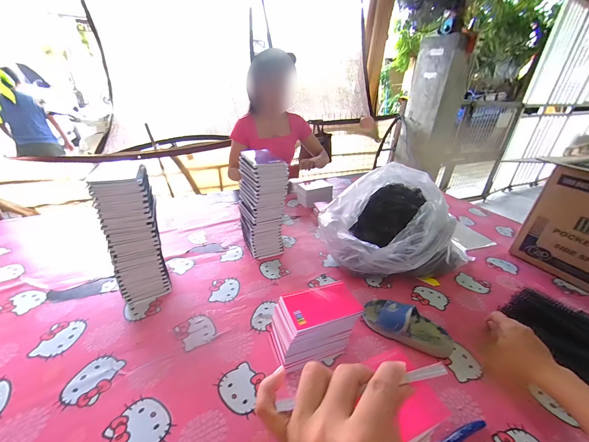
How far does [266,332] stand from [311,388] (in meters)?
0.368

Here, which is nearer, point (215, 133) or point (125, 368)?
point (125, 368)

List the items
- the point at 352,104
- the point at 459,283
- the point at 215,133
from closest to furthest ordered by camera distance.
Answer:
the point at 459,283 < the point at 215,133 < the point at 352,104

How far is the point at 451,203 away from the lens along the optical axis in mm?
1125

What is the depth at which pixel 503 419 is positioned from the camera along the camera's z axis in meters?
0.402

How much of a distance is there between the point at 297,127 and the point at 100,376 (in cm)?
134.7

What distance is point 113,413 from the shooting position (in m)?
0.391

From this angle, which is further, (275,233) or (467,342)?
(275,233)

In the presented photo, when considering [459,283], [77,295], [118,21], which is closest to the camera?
[77,295]

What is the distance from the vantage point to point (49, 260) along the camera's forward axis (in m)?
0.699

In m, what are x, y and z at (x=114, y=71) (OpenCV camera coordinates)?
(-0.949, -0.788, 1.321)

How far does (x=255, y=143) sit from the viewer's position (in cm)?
139.4

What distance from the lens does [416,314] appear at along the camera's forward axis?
1.810ft

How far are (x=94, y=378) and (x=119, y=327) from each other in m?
0.106

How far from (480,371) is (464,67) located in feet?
7.703

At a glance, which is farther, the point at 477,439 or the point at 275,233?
the point at 275,233

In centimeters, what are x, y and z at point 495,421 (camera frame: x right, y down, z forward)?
(31.9, 31.9, 39.9)

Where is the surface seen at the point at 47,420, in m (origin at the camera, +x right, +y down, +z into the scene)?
(-0.374, 0.302, 0.380)

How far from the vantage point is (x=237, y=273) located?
2.247ft

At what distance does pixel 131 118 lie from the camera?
1.432m

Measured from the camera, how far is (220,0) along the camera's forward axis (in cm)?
146.3

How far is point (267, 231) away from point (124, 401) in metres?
0.454

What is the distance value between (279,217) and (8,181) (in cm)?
150.6
